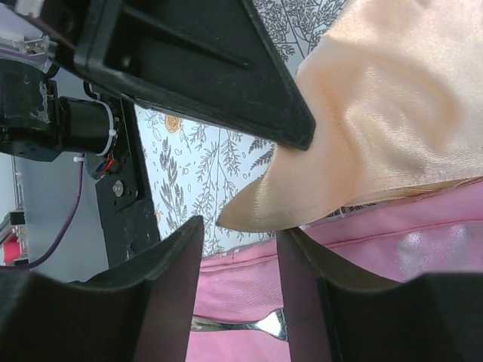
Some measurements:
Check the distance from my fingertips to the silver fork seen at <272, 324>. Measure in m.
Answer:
It's 0.104 m.
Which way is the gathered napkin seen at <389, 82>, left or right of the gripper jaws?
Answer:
My answer: right.
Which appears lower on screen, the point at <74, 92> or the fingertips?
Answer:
In the camera image, the fingertips appear lower than the point at <74, 92>.
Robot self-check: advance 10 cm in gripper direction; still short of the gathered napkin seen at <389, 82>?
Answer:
no
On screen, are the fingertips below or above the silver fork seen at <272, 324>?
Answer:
The fingertips appear above the silver fork seen at <272, 324> in the picture.
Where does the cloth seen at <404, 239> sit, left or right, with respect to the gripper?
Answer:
Right, I think.
